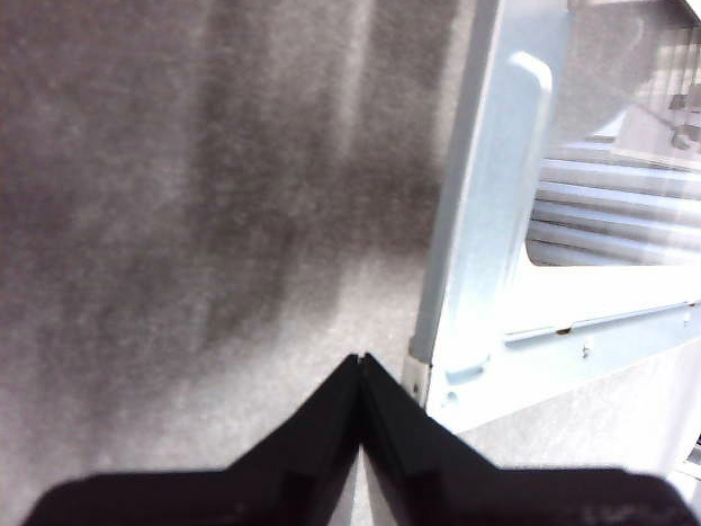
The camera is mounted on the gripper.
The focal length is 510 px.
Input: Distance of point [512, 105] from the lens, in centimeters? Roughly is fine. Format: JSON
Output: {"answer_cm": 10}
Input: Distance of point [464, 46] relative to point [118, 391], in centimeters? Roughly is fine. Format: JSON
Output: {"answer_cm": 14}
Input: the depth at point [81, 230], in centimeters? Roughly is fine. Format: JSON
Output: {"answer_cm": 10}
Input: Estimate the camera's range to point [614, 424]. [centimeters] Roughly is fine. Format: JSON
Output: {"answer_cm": 38}
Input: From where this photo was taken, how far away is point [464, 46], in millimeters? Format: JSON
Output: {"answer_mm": 162}
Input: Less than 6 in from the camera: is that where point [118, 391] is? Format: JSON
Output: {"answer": true}
